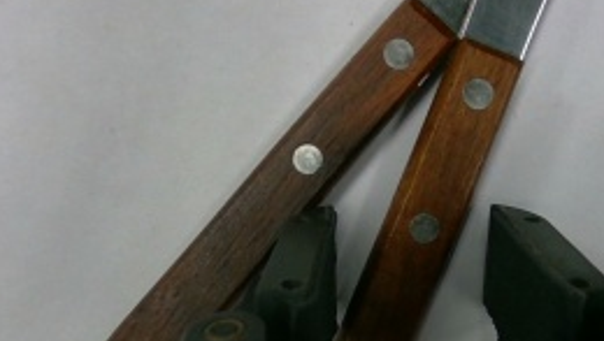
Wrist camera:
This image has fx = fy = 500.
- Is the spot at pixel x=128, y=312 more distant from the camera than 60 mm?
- yes
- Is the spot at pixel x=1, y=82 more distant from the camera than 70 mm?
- yes
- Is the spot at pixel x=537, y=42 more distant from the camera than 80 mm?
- yes
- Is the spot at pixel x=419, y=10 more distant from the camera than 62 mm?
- yes
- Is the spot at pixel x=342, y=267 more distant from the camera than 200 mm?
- no
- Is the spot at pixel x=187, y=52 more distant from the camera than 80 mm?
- yes
